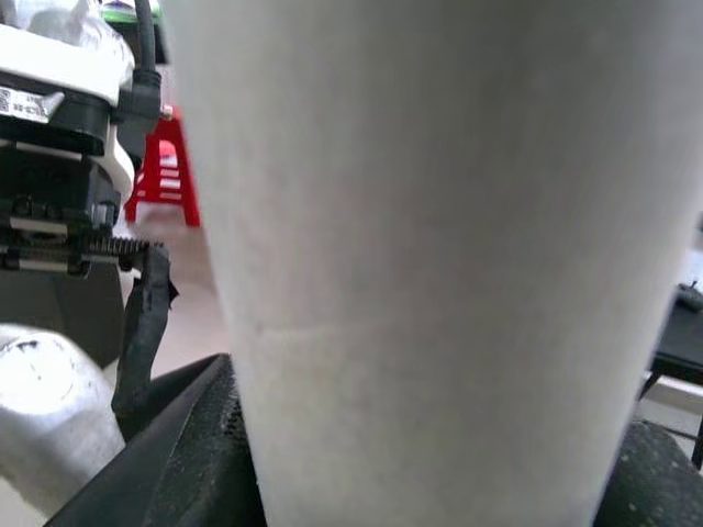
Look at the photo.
Report the depth value at the leg @ column 439, row 276. Roughly is fine. Don't use digits.

five centimetres

farther from camera: pixel column 98, row 107 or pixel column 126, row 191?

pixel column 126, row 191

distance from camera to pixel column 269, row 258? Roughly is fine. Don't use digits.

five centimetres

Give an estimate of the distance between pixel column 422, row 48 and the leg @ column 439, row 276. Roughly is fine. Don't use digits.

two centimetres

Is the camera closer to pixel column 422, row 48 than to pixel column 81, row 110? Reply YES or NO.

YES

Of pixel column 427, row 75 and pixel column 100, row 155, which has the smaller depth?

pixel column 427, row 75

How long would a straight line from pixel column 427, row 75 to pixel column 126, row 191 be? Roughly is fine. Don't use digits.

twenty-one centimetres

From pixel column 81, row 110, how far is pixel column 100, row 155? Roughly is fine. Don't use digits.

two centimetres

